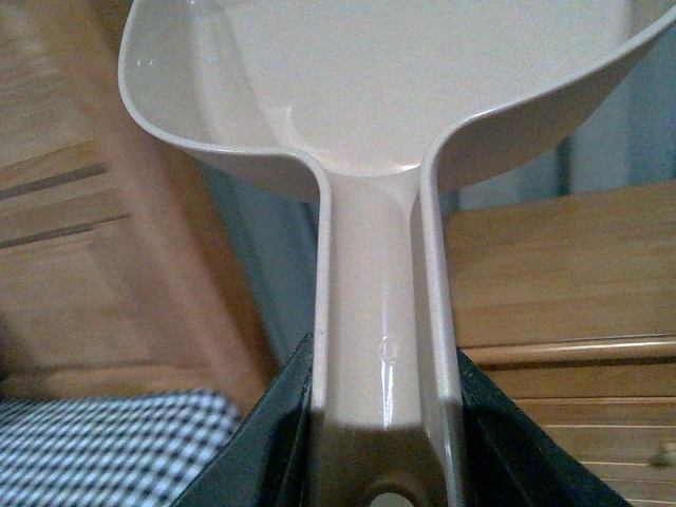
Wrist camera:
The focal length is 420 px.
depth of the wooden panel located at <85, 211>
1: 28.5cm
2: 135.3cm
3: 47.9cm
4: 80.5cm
3
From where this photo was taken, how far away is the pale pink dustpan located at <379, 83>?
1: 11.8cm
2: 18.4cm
2
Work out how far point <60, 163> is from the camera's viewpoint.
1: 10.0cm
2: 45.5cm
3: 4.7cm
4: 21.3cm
2
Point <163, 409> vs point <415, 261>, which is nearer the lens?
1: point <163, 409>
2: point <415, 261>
2
